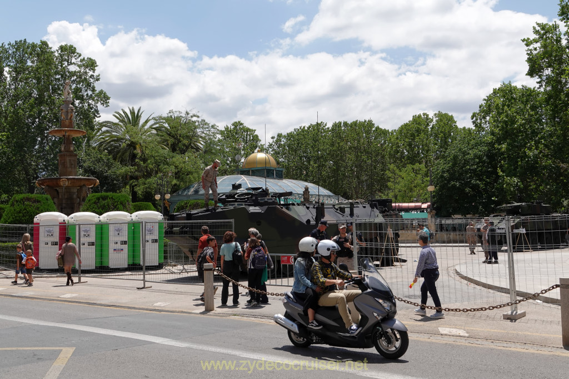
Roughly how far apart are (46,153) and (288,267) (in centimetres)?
4304

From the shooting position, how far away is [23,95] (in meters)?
49.1

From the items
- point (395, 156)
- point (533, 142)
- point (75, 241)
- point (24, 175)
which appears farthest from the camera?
point (395, 156)

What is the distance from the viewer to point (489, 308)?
327 inches

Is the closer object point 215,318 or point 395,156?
point 215,318

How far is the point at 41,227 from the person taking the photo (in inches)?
787

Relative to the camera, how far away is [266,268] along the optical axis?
11.7m

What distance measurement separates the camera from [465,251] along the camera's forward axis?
416 inches

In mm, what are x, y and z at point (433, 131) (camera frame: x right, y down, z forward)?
(18990, -7454, 70125)

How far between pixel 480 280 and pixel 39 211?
18.6 meters

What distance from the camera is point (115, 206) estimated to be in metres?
26.6

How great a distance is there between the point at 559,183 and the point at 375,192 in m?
30.8

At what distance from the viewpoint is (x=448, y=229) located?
34.8 ft

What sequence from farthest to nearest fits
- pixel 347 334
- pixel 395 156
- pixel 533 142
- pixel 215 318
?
pixel 395 156, pixel 533 142, pixel 215 318, pixel 347 334

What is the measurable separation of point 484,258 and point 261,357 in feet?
20.3

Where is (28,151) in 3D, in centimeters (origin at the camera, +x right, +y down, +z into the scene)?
(-2339, -350, 5006)

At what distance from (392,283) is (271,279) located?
463 centimetres

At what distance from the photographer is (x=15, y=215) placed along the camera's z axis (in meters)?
23.4

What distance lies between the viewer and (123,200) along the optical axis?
26984 millimetres

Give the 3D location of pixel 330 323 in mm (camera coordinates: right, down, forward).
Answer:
(583, 1690, 6898)

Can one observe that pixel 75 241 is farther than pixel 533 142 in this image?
No

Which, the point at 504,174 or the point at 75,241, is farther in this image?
the point at 504,174

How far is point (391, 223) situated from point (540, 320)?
411cm
